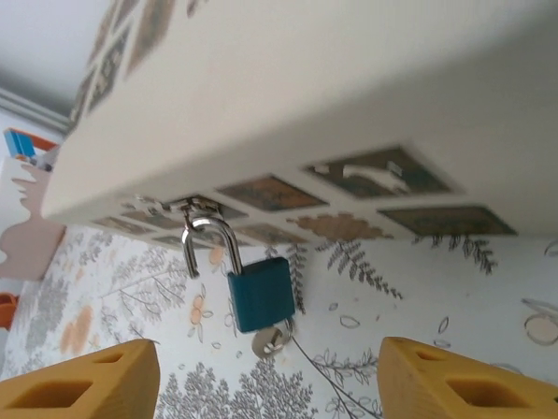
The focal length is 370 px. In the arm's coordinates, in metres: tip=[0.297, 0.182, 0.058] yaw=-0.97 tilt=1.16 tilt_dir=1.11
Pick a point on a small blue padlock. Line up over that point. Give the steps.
Small blue padlock: pixel (263, 293)
Where the gripper would land: (375, 369)
Offset right in the image: about -0.029 m
Offset up in the image: about 0.028 m
Image right, in the arm's axes = (cos(yaw), sin(yaw)) = (cos(-0.97), sin(-0.97)) = (0.565, -0.825)
Image up, in the arm's axes = (-sin(yaw), cos(yaw)) = (0.825, 0.565)
Move = offset right * image right + offset up * image up = -0.029 * (0.565, -0.825) + 0.028 * (0.825, 0.565) = (0.007, 0.040) m
Goal = tip + move = (0.297, 0.182) + (0.007, 0.040) = (0.304, 0.222) m
Length of the move = sqrt(0.007^2 + 0.040^2) = 0.041 m
Already lined up (within 0.02 m)? 0.041 >= 0.02, so no
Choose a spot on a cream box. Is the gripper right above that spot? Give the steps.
Cream box: pixel (293, 84)
Where the gripper would land: (375, 369)
Offset right in the image: about 0.044 m (measured parallel to the ground, though from here the point appears left of the landing spot)
Offset up in the image: about 0.036 m
Image right, in the arm's axes = (cos(yaw), sin(yaw)) = (cos(-0.97), sin(-0.97)) = (0.565, -0.825)
Image up, in the arm's axes = (-sin(yaw), cos(yaw)) = (0.825, 0.565)
Move = offset right * image right + offset up * image up = 0.044 * (0.565, -0.825) + 0.036 * (0.825, 0.565) = (0.055, -0.016) m
Goal = tip + move = (0.297, 0.182) + (0.055, -0.016) = (0.352, 0.166) m
Length of the move = sqrt(0.055^2 + (-0.016)^2) = 0.057 m
Lined up (within 0.02 m)? 0.057 >= 0.02, so no
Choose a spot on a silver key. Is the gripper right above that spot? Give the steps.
Silver key: pixel (272, 343)
Where the gripper would land: (375, 369)
Offset right in the image: about -0.046 m
Offset up in the image: about 0.014 m
Image right, in the arm's axes = (cos(yaw), sin(yaw)) = (cos(-0.97), sin(-0.97)) = (0.565, -0.825)
Image up, in the arm's axes = (-sin(yaw), cos(yaw)) = (0.825, 0.565)
Move = offset right * image right + offset up * image up = -0.046 * (0.565, -0.825) + 0.014 * (0.825, 0.565) = (-0.014, 0.046) m
Goal = tip + move = (0.297, 0.182) + (-0.014, 0.046) = (0.283, 0.228) m
Length of the move = sqrt((-0.014)^2 + 0.046^2) = 0.048 m
Lined up (within 0.02 m)? 0.048 >= 0.02, so no
